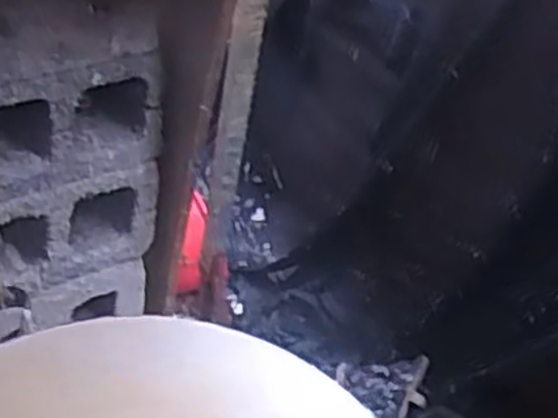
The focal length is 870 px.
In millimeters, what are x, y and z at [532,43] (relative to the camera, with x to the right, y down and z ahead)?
(411, -270, 1530)

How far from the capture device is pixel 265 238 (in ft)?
7.52

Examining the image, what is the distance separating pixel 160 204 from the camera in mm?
1495

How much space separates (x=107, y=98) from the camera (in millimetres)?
1362

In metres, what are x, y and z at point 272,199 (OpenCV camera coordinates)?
(-0.022, -0.024, 2.310)

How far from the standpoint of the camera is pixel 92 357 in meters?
0.70

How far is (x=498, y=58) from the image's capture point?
157.2 cm

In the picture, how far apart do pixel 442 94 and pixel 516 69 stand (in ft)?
0.43

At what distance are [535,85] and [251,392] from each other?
1049mm

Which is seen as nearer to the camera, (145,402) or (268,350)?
(145,402)

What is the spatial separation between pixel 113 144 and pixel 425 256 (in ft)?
2.54

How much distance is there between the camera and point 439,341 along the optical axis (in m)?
1.64

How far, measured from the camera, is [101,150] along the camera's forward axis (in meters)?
1.35

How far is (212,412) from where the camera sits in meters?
0.66

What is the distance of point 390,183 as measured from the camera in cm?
180.4

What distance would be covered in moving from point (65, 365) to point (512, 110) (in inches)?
44.01

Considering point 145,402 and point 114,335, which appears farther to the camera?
point 114,335

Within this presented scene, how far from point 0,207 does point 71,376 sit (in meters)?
0.65

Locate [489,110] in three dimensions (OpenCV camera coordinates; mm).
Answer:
(365, -171, 1619)

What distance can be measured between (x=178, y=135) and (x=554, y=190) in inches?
22.61
